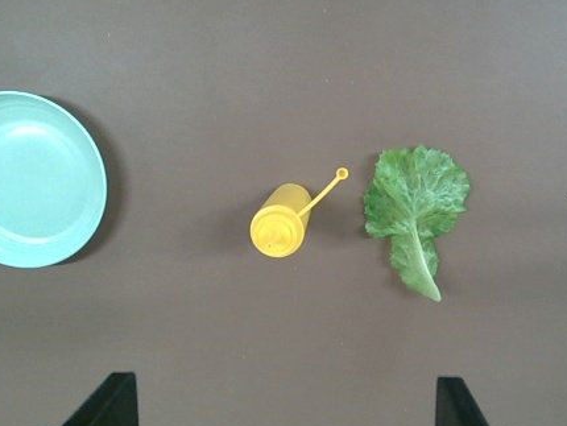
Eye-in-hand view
### When you look at this picture and think about how far things are from the camera, which would you say is nearer, the yellow squeeze bottle seen at (280, 220) or the green lettuce leaf seen at (414, 202)? Reply in plain English.
The yellow squeeze bottle is nearer.

### Camera-to-point (201, 67) range? Measure in cm. No need to be exact. Reply in plain English.
Somewhere near 57 centimeters.

### what is distance of point (140, 242) to the camera
Measure in cm. No need to be exact. Reply in plain English.
62 centimeters or so.

### What distance separates point (442, 288) from the camera? Measure in cm. No need to be exact. Reply in plain English.
Point (442, 288) sits about 59 centimeters away.

### distance from point (145, 321) to point (45, 216)? Measure in cm. No need to be exact. Reply in plain English.
That's roughly 17 centimeters.

### What distance is point (145, 321) from the camera at? Measure in cm. No need to be exact. Reply in plain English.
64 centimeters from the camera.

